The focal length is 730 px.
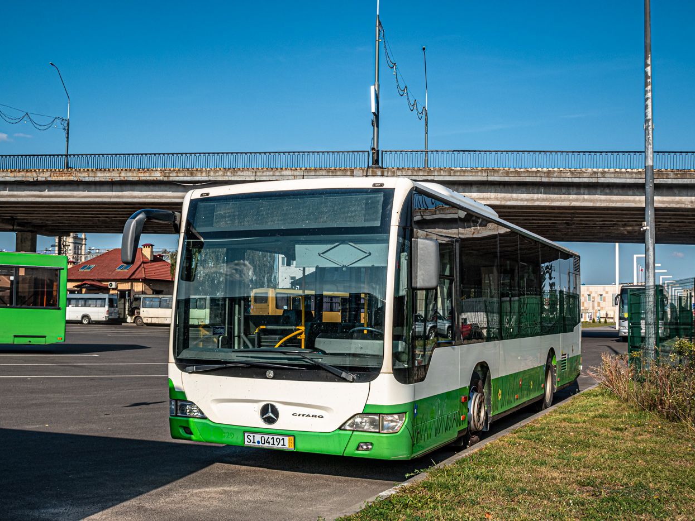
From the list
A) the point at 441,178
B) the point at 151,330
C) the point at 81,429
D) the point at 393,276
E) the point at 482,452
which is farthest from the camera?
the point at 151,330

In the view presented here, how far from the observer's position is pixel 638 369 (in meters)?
12.7

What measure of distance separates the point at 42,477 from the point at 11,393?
703cm

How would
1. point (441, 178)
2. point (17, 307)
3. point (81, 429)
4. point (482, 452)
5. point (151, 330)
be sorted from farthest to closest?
point (151, 330), point (441, 178), point (17, 307), point (81, 429), point (482, 452)

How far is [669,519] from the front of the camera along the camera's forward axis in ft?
17.7

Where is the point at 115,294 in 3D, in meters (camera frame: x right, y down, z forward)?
(-19.02, 2.75, 59.26)

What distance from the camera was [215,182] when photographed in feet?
123

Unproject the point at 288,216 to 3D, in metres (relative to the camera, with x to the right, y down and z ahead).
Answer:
(-0.59, -0.44, 7.16)

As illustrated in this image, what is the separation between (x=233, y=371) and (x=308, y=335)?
0.81 metres

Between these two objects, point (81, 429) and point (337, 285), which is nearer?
point (337, 285)

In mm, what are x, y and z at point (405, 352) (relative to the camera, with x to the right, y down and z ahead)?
(524, 836, 6594)

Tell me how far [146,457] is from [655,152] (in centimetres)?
3216

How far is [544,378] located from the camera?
12.6 meters

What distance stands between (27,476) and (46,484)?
0.43 m

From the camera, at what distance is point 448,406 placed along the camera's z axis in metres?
7.72

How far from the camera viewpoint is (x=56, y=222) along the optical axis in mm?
46915

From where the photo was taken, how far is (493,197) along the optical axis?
115ft

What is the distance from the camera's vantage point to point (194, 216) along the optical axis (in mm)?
7540

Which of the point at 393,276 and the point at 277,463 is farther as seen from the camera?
the point at 277,463

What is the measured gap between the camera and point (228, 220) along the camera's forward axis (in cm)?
737

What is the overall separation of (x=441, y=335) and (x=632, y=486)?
224 cm

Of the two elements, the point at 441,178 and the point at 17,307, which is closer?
the point at 17,307

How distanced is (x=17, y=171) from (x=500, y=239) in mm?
34333
